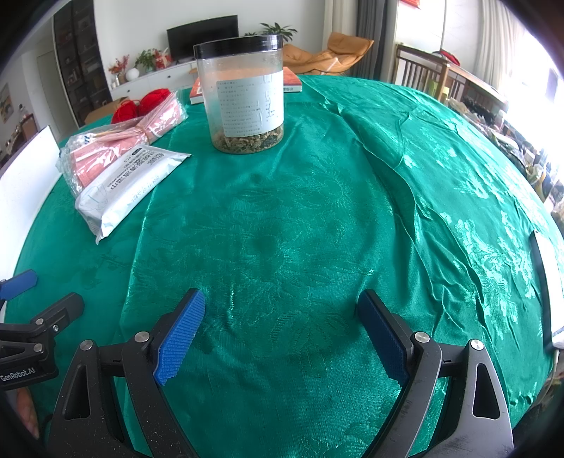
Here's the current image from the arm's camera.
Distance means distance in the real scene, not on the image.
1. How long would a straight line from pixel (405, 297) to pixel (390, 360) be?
55 millimeters
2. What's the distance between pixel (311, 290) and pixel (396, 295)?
52 millimeters
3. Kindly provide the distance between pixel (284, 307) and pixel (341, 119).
249 millimeters
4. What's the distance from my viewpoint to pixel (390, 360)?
68 millimeters
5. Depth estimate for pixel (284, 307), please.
113 millimeters
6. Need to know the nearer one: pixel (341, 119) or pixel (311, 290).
pixel (311, 290)
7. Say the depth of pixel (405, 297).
111 millimeters
